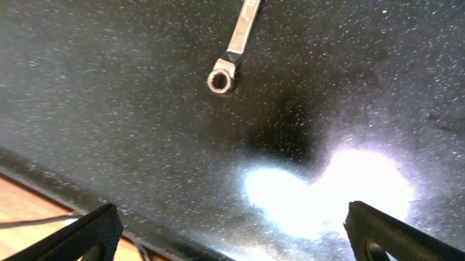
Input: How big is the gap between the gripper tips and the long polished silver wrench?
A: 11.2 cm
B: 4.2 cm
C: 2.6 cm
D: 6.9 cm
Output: A
